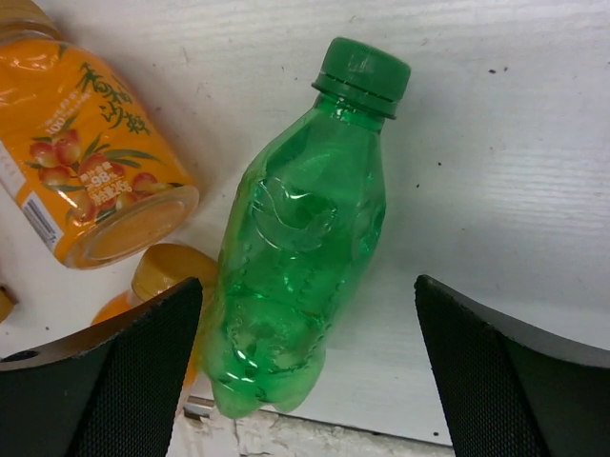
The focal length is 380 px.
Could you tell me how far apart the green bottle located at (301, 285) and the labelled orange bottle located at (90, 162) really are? 8.9 centimeters
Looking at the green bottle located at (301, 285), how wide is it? 5.9 centimeters
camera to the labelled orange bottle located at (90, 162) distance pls 13.4 centimeters
